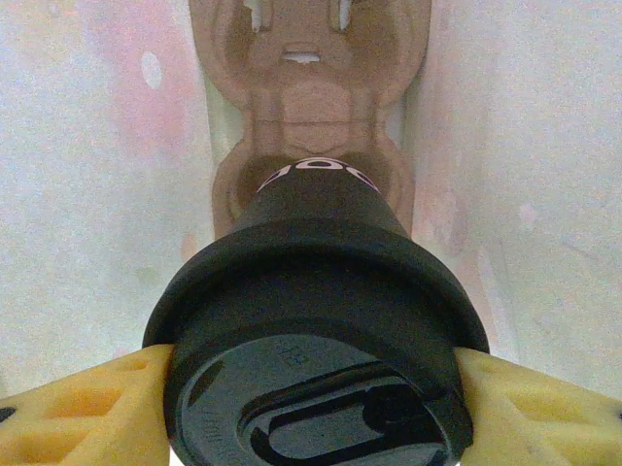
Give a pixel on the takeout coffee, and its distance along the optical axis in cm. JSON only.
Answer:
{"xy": [316, 360], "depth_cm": 7.3}

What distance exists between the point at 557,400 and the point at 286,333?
52 millimetres

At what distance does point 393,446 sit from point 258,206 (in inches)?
2.79

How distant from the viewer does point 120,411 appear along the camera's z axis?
67 mm

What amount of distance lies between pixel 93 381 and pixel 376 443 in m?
0.060

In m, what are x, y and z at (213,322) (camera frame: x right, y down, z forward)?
(-0.019, 0.017, 0.074)

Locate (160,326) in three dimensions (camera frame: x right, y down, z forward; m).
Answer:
(-0.034, 0.021, 0.086)

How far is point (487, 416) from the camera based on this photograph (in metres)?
0.074

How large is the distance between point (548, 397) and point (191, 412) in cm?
6.9

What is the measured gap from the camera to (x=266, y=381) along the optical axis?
2.95 inches

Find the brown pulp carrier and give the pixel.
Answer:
[311, 87]

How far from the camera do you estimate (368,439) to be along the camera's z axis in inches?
3.23

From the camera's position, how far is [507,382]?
73mm

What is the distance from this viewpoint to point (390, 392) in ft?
0.247

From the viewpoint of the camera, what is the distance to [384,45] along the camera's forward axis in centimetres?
17.3

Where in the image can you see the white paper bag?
(98, 146)

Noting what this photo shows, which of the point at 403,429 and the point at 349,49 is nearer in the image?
the point at 403,429

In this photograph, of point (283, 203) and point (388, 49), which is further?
point (388, 49)

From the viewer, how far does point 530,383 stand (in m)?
0.072
